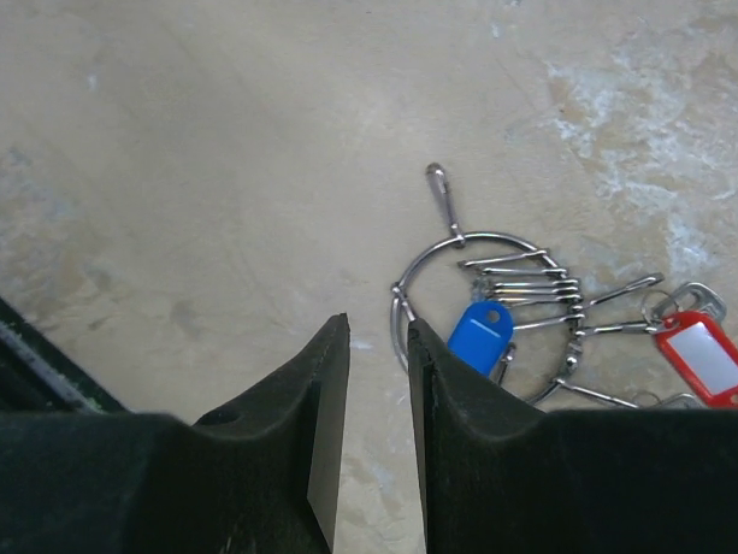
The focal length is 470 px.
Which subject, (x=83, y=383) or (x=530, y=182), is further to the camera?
(x=83, y=383)

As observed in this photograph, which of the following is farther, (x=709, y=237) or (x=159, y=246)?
(x=159, y=246)

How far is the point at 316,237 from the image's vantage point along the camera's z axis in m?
0.230

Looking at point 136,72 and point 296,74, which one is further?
point 136,72

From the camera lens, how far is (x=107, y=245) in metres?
0.263

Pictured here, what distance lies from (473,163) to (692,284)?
0.338ft

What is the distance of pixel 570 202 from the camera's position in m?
0.197

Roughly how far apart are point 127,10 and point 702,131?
27.5cm

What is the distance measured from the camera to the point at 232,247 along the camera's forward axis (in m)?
0.242

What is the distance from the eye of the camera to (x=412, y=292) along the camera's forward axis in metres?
0.220

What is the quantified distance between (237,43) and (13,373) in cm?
23.7

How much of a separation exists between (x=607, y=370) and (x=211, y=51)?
0.238 metres

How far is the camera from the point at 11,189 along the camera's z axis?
0.906 ft

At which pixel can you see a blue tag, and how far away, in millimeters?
[479, 335], 201 millimeters

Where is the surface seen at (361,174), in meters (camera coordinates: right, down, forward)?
(-0.003, -0.048, 0.220)

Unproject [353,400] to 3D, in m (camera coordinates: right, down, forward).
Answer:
(-0.008, 0.061, 0.234)

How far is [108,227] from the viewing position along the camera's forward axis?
26.1 cm

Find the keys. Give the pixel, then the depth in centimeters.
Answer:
(527, 286), 20.6 centimeters

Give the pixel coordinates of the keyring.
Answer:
(491,239)

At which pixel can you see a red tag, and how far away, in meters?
[706,361], 0.187 meters

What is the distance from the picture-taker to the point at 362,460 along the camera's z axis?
237 millimetres
